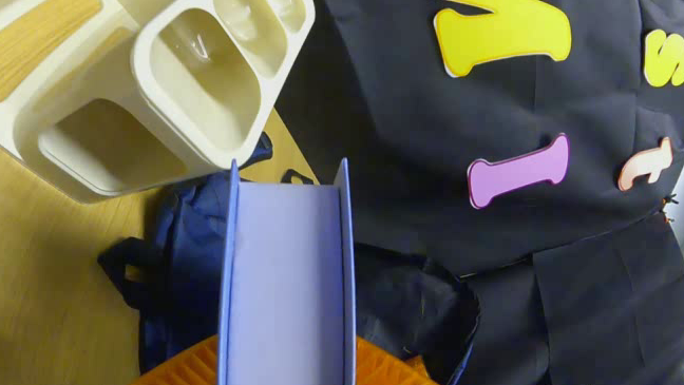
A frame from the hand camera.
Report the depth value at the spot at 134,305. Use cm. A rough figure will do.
approximately 21 cm
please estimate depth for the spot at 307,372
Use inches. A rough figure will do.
approximately 4 in
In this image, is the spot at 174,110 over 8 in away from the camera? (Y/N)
N
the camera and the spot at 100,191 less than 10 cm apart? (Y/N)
N
